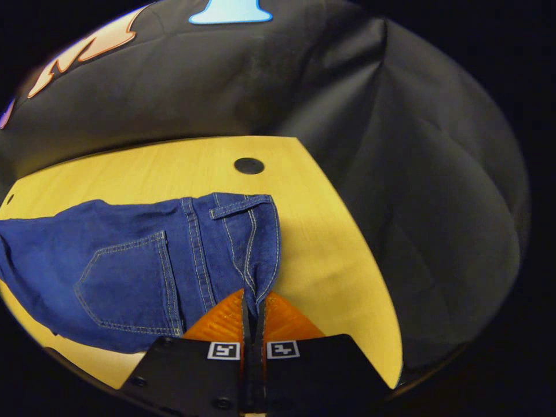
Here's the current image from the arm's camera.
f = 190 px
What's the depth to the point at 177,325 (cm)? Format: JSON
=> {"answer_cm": 10.3}
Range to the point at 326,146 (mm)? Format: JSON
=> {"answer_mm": 471}
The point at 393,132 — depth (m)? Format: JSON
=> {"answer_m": 0.397}
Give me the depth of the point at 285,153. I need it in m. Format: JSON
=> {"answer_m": 0.379}
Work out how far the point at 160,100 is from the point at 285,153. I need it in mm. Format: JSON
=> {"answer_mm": 294}
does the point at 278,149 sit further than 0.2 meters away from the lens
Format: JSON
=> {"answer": true}
